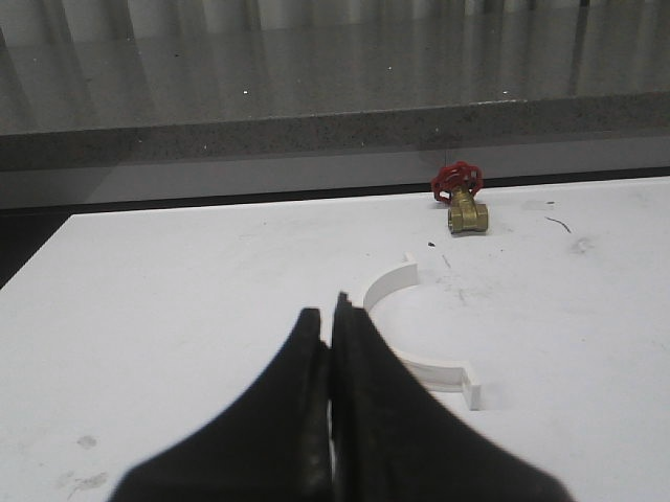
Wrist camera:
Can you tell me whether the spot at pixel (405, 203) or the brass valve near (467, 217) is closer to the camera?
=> The brass valve near (467, 217) is closer to the camera.
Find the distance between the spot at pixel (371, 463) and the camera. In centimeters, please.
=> Close to 7 cm.
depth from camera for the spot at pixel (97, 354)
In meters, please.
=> Estimated at 0.37 m.
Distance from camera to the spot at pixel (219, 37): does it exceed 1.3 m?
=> no
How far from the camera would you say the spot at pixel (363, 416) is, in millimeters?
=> It's 76 mm away.
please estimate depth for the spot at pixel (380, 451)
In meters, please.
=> Estimated at 0.07 m.
